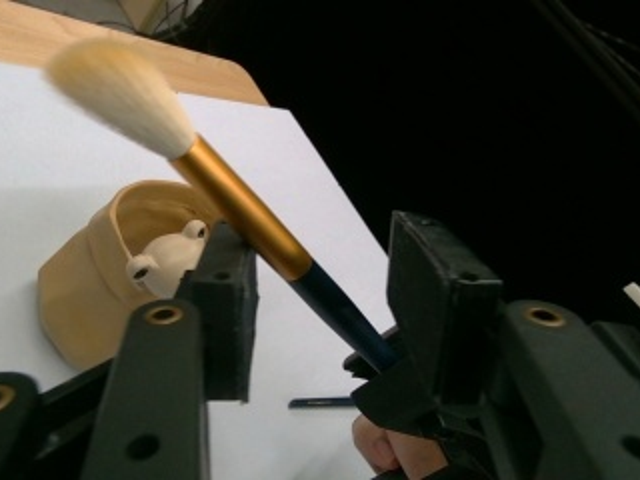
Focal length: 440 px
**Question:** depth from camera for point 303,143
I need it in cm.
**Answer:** Estimated at 54.8 cm.

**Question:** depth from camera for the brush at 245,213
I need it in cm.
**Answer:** Estimated at 7.4 cm.

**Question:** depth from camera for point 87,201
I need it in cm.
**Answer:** Estimated at 26.5 cm.

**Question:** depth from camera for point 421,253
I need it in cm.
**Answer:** Estimated at 8.8 cm.

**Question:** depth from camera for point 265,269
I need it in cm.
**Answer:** Estimated at 35.8 cm.

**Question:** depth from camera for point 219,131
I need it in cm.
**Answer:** Estimated at 42.6 cm.

